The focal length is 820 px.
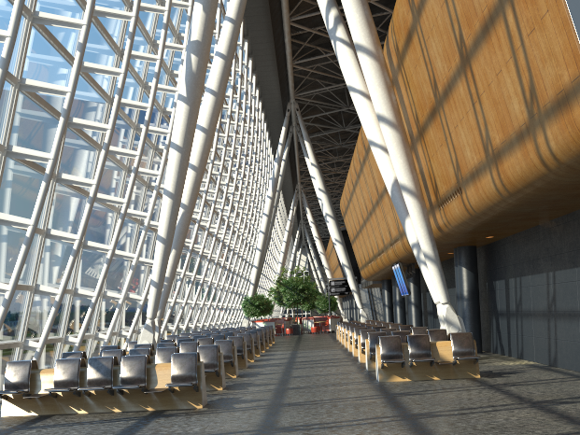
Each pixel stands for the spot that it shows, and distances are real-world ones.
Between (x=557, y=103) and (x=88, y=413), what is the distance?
26.2 feet

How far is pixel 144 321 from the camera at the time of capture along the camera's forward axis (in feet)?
90.7

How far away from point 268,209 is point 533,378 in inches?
1495

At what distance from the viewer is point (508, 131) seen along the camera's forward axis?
12609mm

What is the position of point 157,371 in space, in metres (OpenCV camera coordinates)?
(-2.10, 2.45, 12.82)

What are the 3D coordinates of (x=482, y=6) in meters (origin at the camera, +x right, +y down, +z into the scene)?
(2.68, -2.94, 12.16)

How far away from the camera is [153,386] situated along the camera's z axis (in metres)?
12.7

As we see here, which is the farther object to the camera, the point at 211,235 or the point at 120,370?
the point at 211,235

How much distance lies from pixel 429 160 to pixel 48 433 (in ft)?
37.7

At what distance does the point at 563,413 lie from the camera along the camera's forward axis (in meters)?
10.2

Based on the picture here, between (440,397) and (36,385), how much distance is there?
20.9 ft

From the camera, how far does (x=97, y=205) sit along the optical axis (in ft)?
64.1

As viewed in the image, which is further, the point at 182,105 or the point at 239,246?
the point at 239,246

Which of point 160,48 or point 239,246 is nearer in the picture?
point 160,48

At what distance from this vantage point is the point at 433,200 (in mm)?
19930

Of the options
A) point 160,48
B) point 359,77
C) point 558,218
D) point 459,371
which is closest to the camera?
point 459,371

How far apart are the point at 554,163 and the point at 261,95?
38.2 meters

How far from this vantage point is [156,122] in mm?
24236

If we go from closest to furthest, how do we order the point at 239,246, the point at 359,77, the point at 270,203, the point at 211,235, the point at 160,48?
1. the point at 160,48
2. the point at 359,77
3. the point at 211,235
4. the point at 239,246
5. the point at 270,203

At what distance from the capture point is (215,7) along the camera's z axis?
1974cm

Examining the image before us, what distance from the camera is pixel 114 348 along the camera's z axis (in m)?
18.8

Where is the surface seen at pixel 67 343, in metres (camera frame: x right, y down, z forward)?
(-5.08, 2.86, 18.36)

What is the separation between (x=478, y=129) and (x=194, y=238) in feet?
54.7
